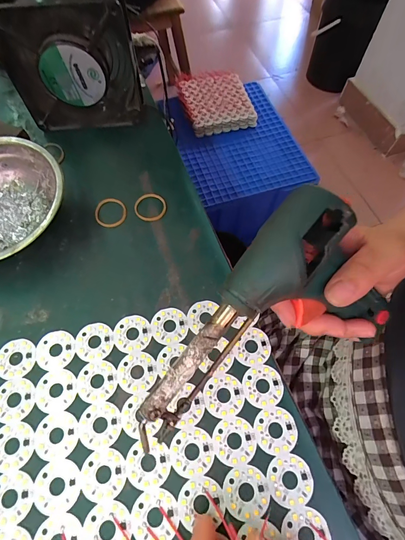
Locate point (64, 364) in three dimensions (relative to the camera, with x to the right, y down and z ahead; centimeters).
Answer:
(-10.9, 7.5, 24.2)

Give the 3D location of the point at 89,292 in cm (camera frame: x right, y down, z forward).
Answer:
(-9.9, 1.9, 26.9)

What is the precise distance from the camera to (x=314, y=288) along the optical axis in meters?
0.200

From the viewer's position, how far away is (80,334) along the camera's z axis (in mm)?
252

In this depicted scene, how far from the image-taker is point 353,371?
299 mm

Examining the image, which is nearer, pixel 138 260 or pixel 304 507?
pixel 304 507

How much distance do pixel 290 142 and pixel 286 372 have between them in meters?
0.878

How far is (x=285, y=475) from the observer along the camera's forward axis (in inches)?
8.29

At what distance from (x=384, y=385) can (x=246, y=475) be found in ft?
0.497

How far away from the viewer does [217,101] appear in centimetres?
103.1

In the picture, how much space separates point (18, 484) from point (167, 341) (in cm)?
13.6

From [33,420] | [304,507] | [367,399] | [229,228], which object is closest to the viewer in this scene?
[304,507]

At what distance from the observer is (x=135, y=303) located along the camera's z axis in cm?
26.4

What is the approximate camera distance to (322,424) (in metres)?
0.323

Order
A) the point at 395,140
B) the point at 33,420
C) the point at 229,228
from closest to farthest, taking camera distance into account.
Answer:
the point at 33,420 < the point at 229,228 < the point at 395,140

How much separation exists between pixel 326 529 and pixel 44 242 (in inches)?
12.39

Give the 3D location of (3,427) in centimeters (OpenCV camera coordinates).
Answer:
(-14.4, 11.4, 22.3)

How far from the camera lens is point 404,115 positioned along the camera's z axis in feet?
4.018

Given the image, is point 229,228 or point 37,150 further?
point 229,228

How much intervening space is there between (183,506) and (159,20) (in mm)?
1251

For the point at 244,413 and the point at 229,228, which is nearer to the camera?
the point at 244,413

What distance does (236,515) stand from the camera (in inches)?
7.89

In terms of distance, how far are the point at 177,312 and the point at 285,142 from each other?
92.9 centimetres
